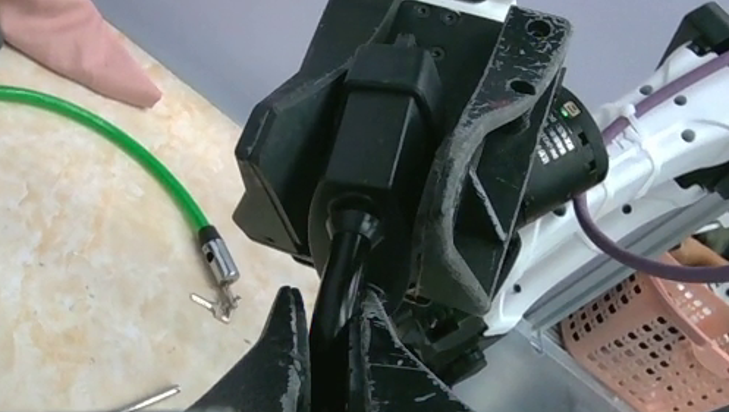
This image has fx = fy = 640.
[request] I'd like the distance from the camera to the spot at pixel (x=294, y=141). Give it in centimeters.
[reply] 14.8 cm.
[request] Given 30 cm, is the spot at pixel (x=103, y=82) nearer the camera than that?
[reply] Nope.
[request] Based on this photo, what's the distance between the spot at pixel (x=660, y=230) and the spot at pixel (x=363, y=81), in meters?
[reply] 0.784 m.
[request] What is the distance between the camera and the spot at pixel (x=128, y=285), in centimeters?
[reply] 50.3 cm.
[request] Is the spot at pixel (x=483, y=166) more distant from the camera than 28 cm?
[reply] Nope.
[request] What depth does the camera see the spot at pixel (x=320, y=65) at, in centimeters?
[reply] 16.9 cm.
